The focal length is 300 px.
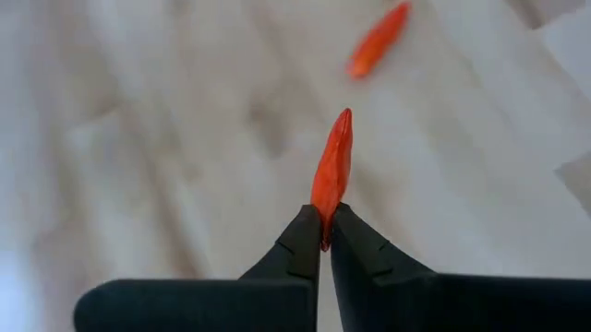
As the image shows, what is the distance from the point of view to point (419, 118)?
0.16m

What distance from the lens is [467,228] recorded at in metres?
0.15

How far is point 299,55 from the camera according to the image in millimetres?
173

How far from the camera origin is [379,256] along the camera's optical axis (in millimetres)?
67

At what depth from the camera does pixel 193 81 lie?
175 mm

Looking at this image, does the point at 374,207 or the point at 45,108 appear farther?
the point at 45,108

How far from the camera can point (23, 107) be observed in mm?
181

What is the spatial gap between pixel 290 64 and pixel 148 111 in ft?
0.29

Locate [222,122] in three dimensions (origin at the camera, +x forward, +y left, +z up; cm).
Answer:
(16.8, 4.2, 2.6)

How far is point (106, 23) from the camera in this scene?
0.620 feet

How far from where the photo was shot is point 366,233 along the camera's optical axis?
80mm

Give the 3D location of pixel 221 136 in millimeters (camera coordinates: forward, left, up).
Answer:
(166, 42, 18)

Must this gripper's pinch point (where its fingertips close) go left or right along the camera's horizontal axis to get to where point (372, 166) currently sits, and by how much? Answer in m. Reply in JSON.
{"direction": "right", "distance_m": 0.029}

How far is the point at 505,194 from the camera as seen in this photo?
0.15 meters

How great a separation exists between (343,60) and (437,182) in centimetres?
8.4

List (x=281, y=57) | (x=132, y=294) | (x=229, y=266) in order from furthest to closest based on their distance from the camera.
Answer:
(x=281, y=57)
(x=229, y=266)
(x=132, y=294)

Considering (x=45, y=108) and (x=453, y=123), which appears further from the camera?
(x=45, y=108)

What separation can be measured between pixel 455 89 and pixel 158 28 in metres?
0.18

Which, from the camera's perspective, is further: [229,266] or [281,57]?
[281,57]

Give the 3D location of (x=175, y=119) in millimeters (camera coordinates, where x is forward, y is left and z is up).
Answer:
(171, 70, 28)

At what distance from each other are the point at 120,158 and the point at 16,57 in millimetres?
104

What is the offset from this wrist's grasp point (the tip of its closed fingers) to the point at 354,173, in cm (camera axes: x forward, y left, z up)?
(4.6, -1.9, 1.6)

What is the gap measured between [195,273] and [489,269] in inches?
5.67

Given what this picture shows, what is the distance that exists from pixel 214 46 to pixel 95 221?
12.0 cm

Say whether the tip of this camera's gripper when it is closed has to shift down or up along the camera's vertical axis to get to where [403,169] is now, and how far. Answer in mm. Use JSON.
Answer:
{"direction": "up", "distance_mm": 19}

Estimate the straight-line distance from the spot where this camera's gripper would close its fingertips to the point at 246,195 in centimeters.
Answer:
6.1

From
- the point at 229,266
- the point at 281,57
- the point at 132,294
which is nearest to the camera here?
the point at 132,294
